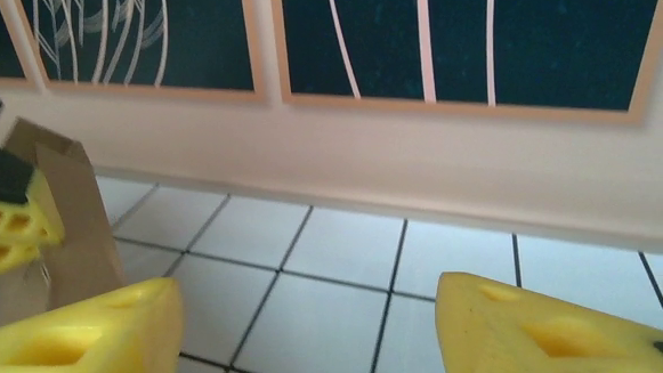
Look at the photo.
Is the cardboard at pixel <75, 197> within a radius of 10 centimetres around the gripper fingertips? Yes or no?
no

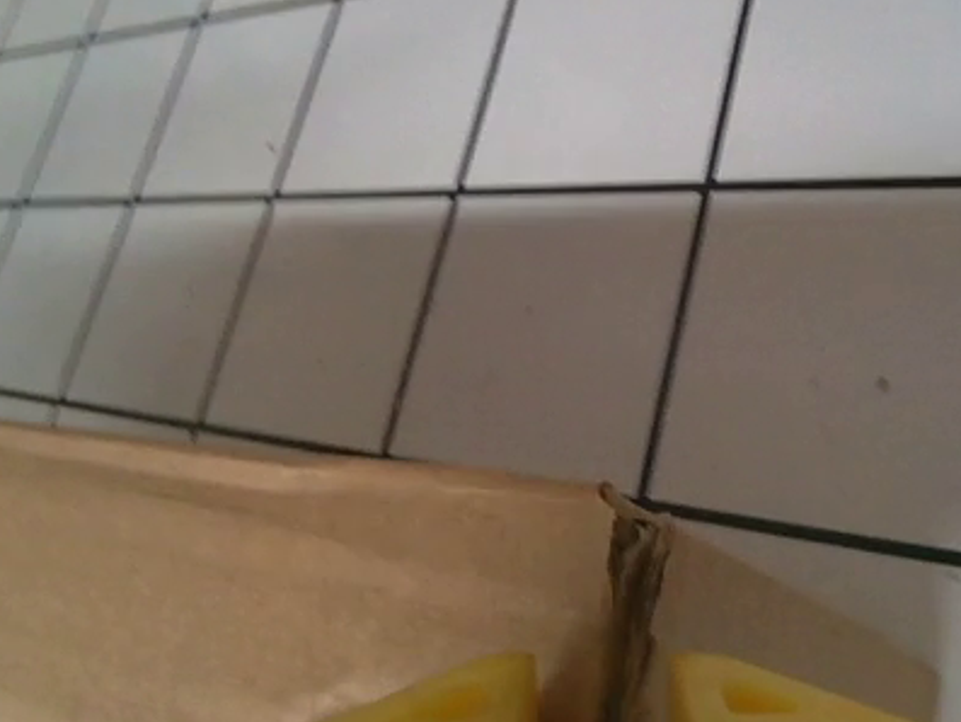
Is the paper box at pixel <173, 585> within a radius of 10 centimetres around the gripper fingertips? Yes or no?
yes

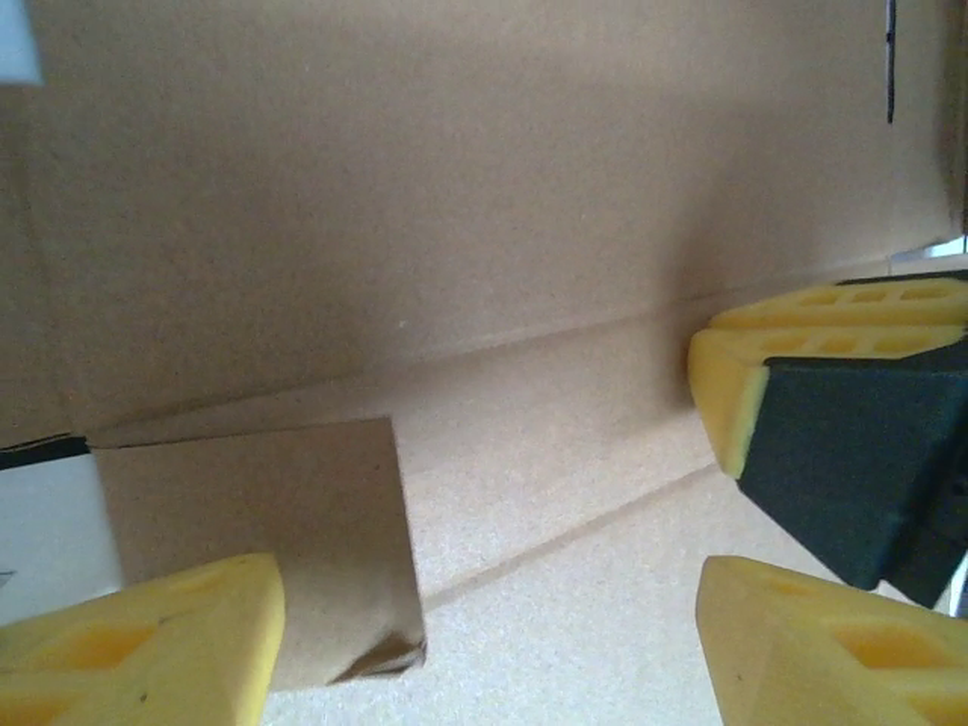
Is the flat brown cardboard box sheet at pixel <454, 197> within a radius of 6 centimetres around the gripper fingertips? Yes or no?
no

